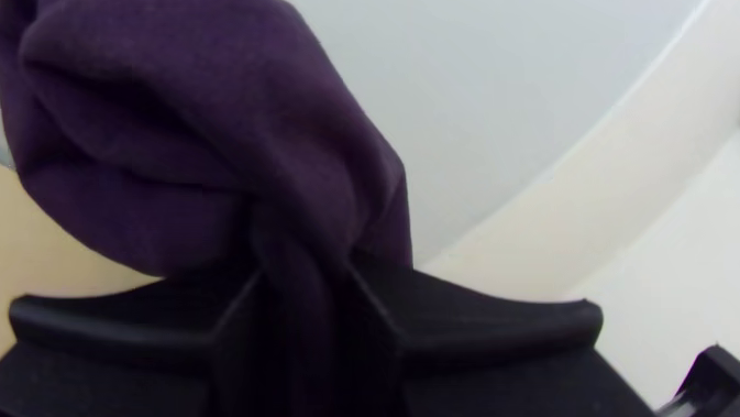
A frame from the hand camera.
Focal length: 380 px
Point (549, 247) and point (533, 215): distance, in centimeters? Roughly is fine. Approximately 16 centimeters.
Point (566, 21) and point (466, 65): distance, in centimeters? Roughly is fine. Approximately 17 centimeters.
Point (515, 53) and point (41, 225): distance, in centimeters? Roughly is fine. Approximately 62 centimeters.
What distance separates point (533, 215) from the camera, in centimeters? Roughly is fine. About 73 centimeters.
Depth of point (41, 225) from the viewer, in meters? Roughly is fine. Estimated at 0.31 meters.
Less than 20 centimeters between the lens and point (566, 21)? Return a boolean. False
